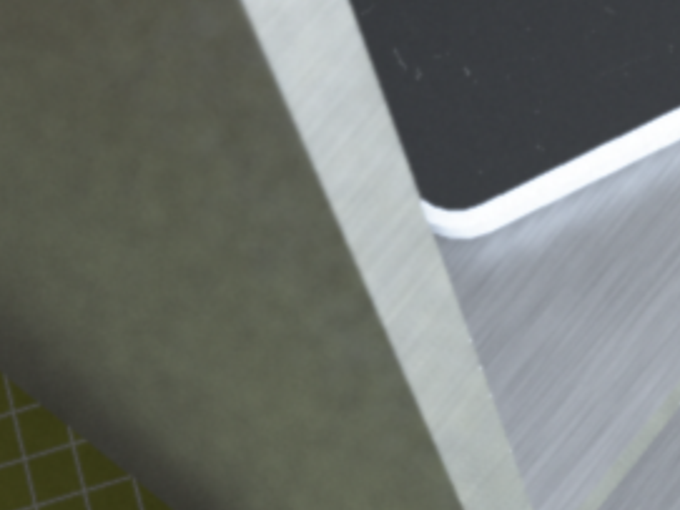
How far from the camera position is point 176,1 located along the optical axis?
1.008 ft

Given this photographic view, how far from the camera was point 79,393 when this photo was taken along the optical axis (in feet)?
2.263

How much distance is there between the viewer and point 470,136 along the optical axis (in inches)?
20.35

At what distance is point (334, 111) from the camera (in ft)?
1.056

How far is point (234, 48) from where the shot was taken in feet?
1.007

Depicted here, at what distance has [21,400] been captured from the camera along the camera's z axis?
30.66 inches

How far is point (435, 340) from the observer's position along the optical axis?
1.286 ft
